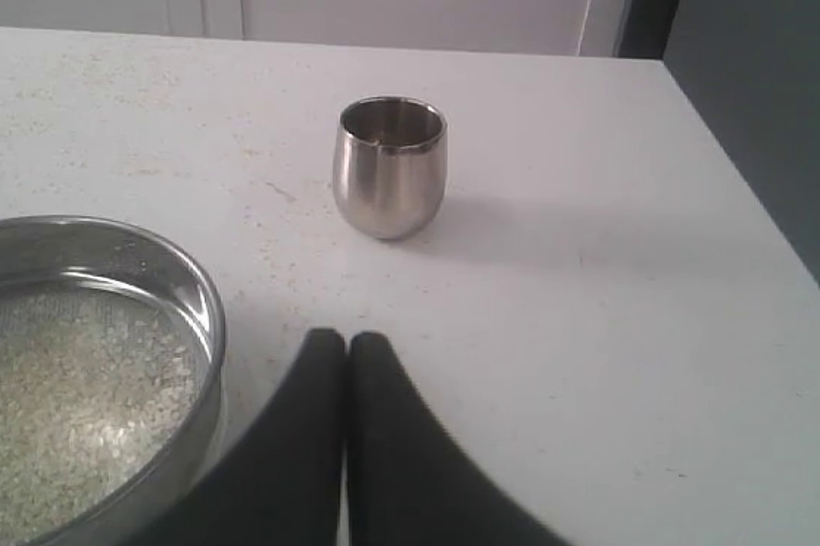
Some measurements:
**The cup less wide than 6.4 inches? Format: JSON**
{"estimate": true}

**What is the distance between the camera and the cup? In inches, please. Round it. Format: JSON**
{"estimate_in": 17}

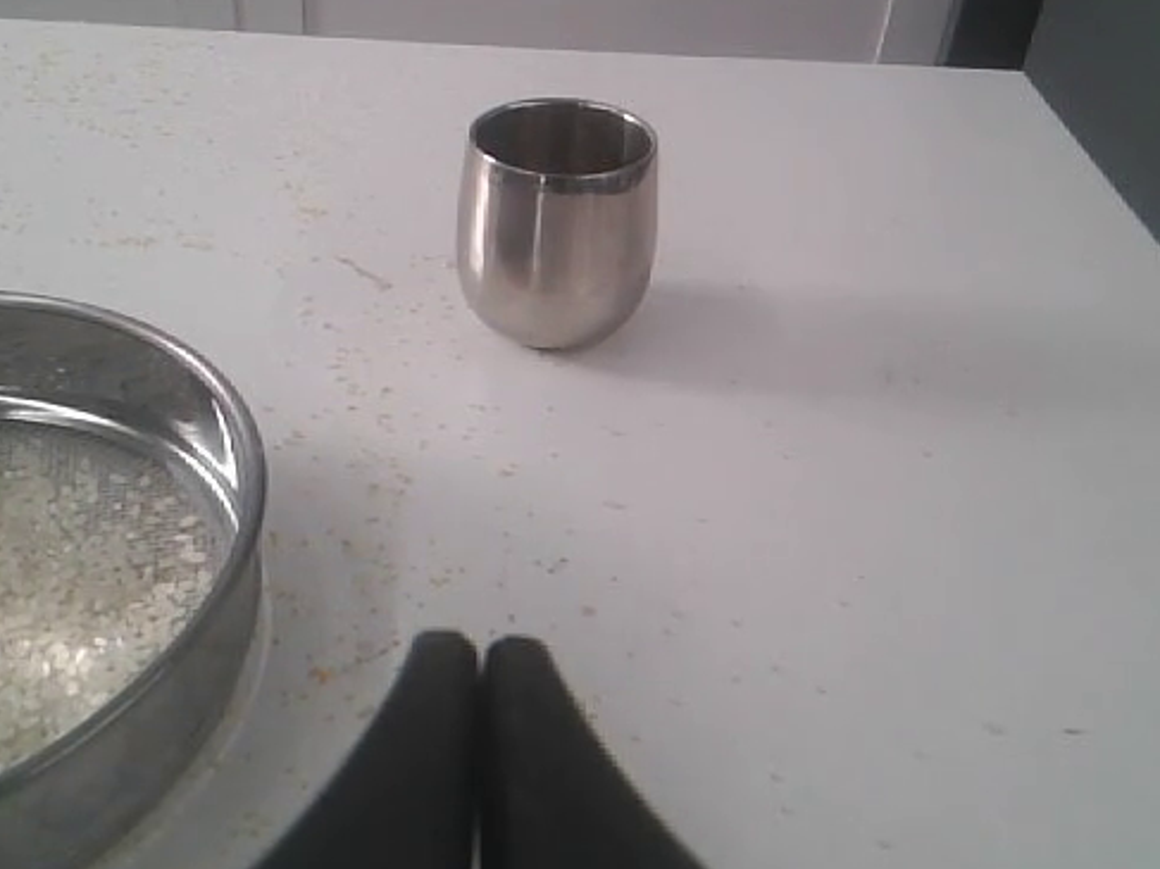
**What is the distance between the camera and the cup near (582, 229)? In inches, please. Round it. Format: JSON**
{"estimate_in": 16}

